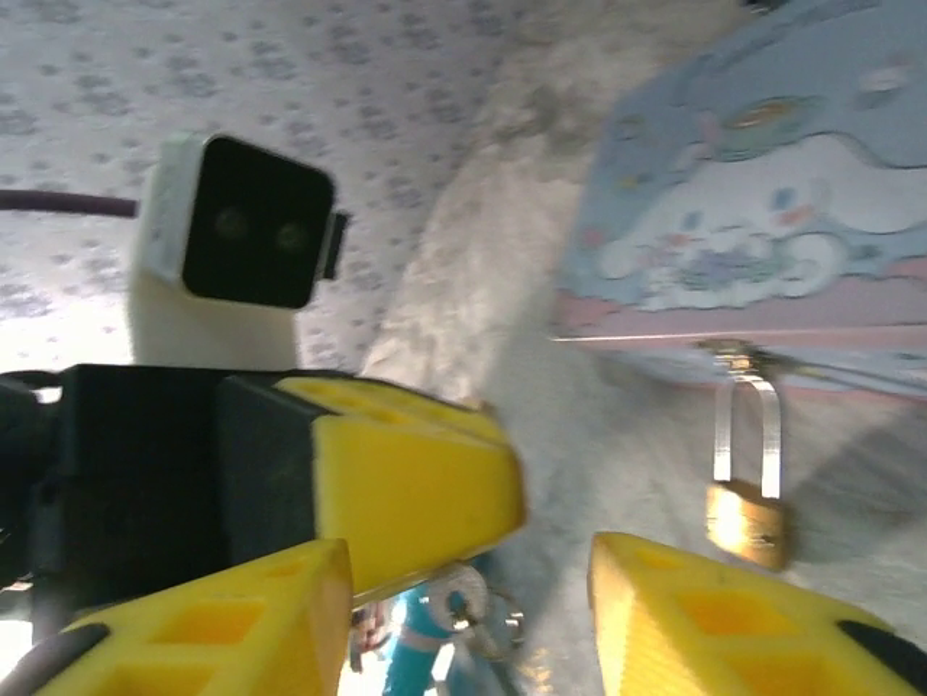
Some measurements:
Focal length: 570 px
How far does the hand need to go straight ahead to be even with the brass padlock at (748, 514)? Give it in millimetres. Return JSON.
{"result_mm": 93}
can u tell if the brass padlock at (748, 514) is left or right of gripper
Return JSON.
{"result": "right"}
